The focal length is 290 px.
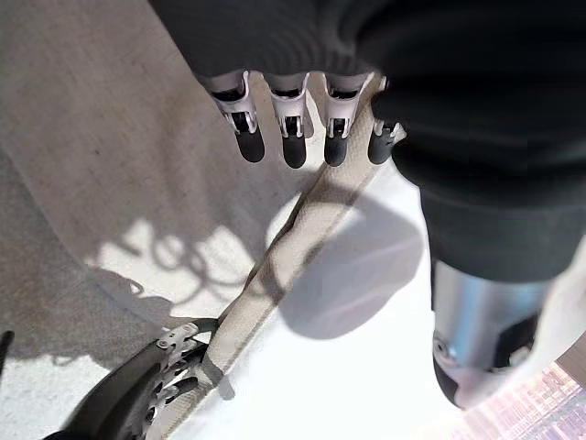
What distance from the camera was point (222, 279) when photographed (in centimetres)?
28.2

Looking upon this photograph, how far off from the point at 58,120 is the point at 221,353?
0.26m

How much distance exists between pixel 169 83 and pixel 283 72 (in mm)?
236

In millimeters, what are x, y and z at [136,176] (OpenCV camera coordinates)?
(-148, -55, 261)

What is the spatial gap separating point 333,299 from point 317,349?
0.204 ft

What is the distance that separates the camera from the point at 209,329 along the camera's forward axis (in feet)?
0.93

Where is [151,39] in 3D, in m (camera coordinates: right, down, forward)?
(-0.135, -0.179, 0.262)

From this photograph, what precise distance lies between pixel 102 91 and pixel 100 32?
0.05 meters

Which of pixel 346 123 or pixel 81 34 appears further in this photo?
pixel 81 34

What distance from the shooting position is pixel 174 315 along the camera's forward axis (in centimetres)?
28.1

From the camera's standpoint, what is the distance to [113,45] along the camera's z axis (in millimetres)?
257

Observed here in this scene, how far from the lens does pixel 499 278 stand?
7.2cm

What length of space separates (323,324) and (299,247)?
3.47 inches

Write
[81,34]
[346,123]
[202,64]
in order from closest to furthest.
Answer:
[202,64] < [346,123] < [81,34]

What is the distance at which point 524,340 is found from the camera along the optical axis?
3.50 inches

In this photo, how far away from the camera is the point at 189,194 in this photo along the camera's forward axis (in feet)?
0.88

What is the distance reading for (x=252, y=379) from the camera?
295 millimetres

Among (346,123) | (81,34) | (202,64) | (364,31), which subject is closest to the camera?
(364,31)

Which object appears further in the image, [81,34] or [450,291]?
[81,34]

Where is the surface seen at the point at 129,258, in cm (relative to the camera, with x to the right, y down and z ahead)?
(-15.8, 2.0, 26.8)

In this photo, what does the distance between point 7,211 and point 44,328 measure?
0.371 ft

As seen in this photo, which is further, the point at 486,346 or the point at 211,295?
the point at 211,295

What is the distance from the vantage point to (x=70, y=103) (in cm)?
25.5
